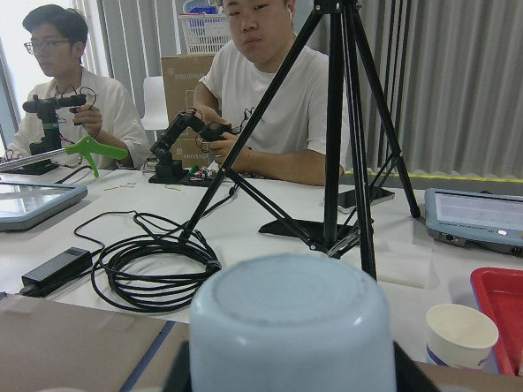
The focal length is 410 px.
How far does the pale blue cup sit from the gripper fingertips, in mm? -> 71 millimetres
